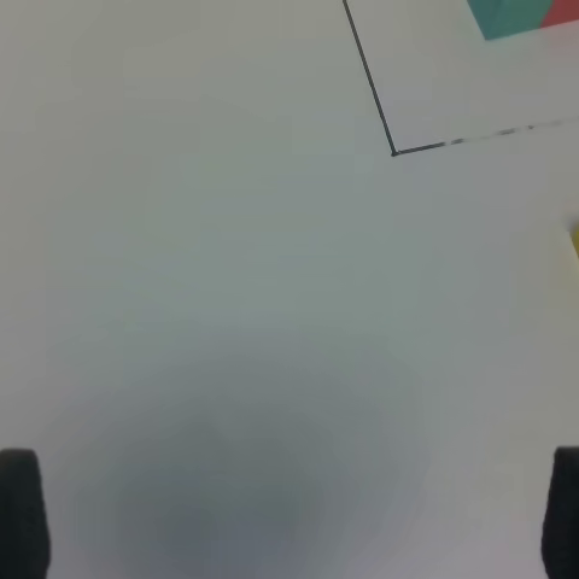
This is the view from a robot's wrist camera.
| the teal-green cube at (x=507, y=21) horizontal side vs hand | Right |
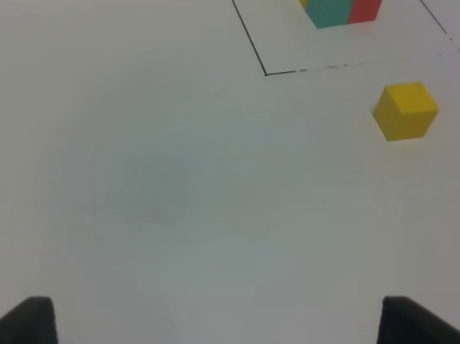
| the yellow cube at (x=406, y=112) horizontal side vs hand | Right |
